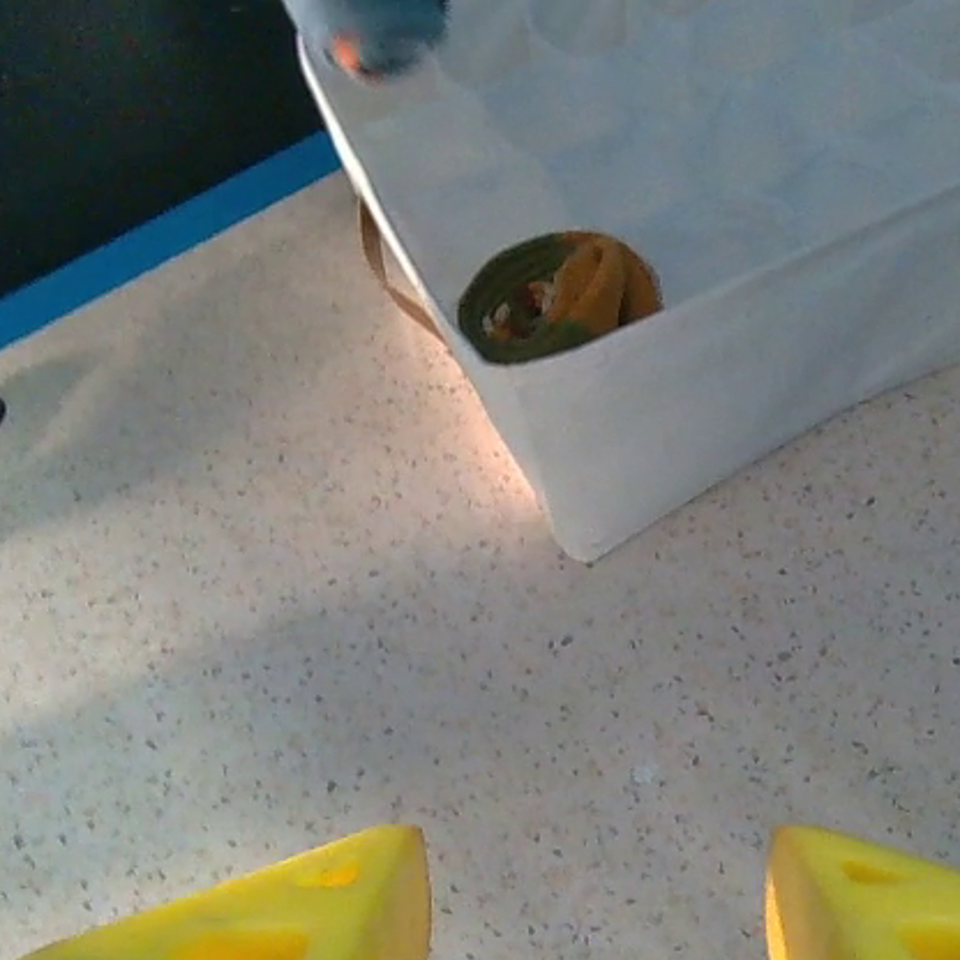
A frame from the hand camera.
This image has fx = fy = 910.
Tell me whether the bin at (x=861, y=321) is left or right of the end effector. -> The bin? right.
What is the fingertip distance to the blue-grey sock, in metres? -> Close to 0.266 metres.
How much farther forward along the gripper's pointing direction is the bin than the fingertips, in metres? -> Something like 0.295 metres.
